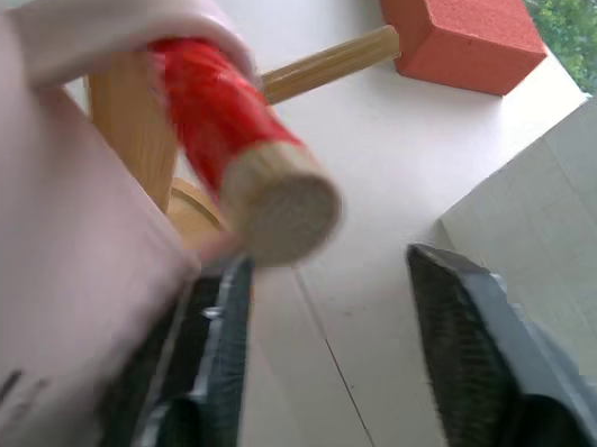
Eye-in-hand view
From the viewpoint of this photo, the red-wrapped peg @ 224,134 is 55 mm away.
The camera sees the spot at 200,301 at a depth of 71 mm.
The distance from the camera to the spot at 220,80 is 60 mm.
The z-distance from the camera to the spot at 373,0 is 375 mm.
